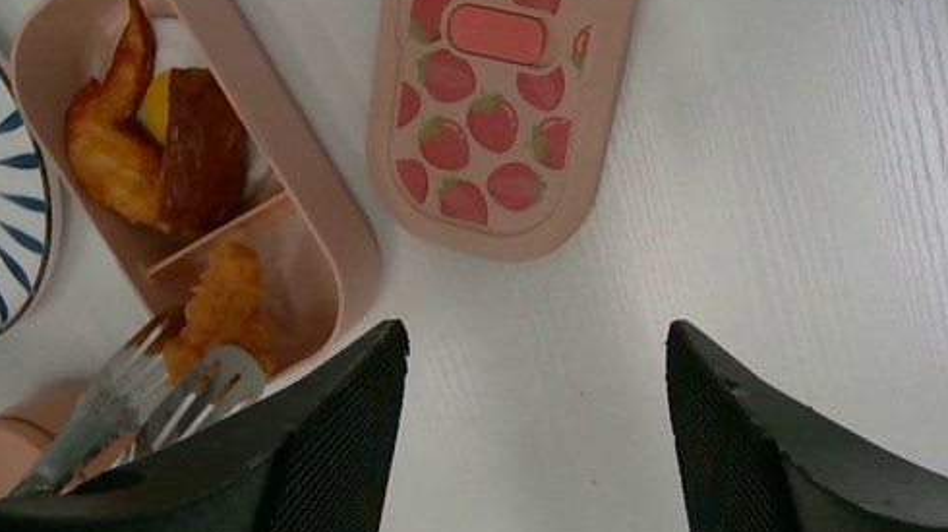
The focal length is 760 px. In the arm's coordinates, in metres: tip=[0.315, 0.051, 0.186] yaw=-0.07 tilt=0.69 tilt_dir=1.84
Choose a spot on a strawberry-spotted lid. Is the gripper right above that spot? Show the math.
Strawberry-spotted lid: at (511, 6)
Going straight down, the gripper lands at: (648, 181)
Gap right in the image ≈ -0.055 m
Gap up in the image ≈ 0.068 m
Image right, in the arm's axes = (cos(yaw), sin(yaw)) = (cos(-0.07), sin(-0.07)) = (0.998, -0.070)
Image up, in the arm's axes = (-sin(yaw), cos(yaw)) = (0.070, 0.998)
Move = gap right * image right + gap up * image up = -0.055 * (0.998, -0.070) + 0.068 * (0.070, 0.998) = (-0.050, 0.072) m
Goal = tip + move = (0.315, 0.051) + (-0.050, 0.072) = (0.265, 0.123) m
Length of the move = sqrt((-0.050)^2 + 0.072^2) = 0.088 m
Lined up (within 0.02 m)? 0.088 >= 0.02, so no
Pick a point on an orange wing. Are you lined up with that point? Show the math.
Orange wing: at (111, 132)
Going straight down, the gripper lands at: (648, 181)
Gap right in the image ≈ -0.240 m
Gap up in the image ≈ 0.014 m
Image right, in the arm's axes = (cos(yaw), sin(yaw)) = (cos(-0.07), sin(-0.07)) = (0.998, -0.070)
Image up, in the arm's axes = (-sin(yaw), cos(yaw)) = (0.070, 0.998)
Move = gap right * image right + gap up * image up = -0.240 * (0.998, -0.070) + 0.014 * (0.070, 0.998) = (-0.239, 0.031) m
Goal = tip + move = (0.315, 0.051) + (-0.239, 0.031) = (0.076, 0.082) m
Length of the move = sqrt((-0.239)^2 + 0.031^2) = 0.241 m
Lined up (within 0.02 m)? 0.241 >= 0.02, so no
